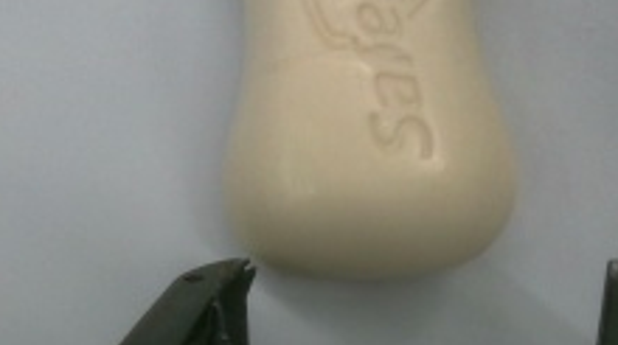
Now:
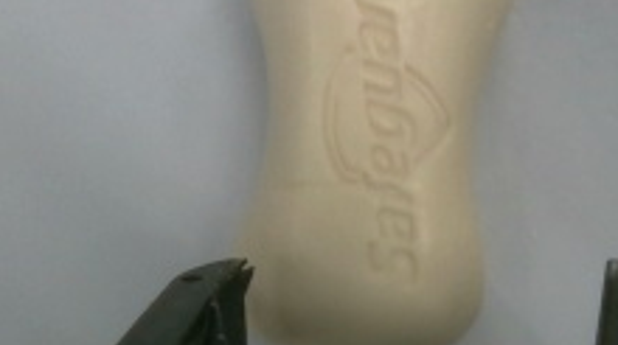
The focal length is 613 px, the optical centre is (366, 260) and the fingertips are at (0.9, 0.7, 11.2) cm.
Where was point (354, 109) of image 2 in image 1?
out of view
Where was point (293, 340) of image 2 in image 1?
[292, 260]
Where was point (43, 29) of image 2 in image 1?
out of view
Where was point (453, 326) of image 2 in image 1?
[484, 218]
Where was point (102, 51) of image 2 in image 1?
[74, 1]
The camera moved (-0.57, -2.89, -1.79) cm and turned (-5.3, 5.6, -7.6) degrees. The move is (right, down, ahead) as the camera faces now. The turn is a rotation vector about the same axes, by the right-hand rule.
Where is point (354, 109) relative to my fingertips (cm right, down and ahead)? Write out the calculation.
In image 1: out of view, so can't triangulate
Estimated depth ≈ 10.9 cm
Right of the camera = (x - centre x) · depth / focal length = (354 - 366) · 10.9 / 613 = -0.2 cm
Down from the camera = (y - centre y) · depth / focal length = (109 - 260) · 10.9 / 613 = -2.7 cm
Offset = (right, down, depth) - fingertips = (-0.2, -2.7, 10.9) - (0.9, 0.7, 11.2) = (-1.1, -3.4, -0.3) cm
If I closed now, would that point be between the fingertips? no
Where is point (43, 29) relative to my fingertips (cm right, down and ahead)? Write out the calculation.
In image 1: out of view, so can't triangulate
Estimated depth ≈ 13.2 cm
Right of the camera = (x - centre x) · depth / focal length = (43 - 366) · 13.2 / 613 = -7.0 cm
Down from the camera = (y - centre y) · depth / focal length = (29 - 260) · 13.2 / 613 = -5.0 cm
Offset = (right, down, depth) - fingertips = (-7.0, -5.0, 13.2) - (0.9, 0.7, 11.2) = (-7.9, -5.7, 2.0) cm
If I closed now, would that point be between the fingertips? no
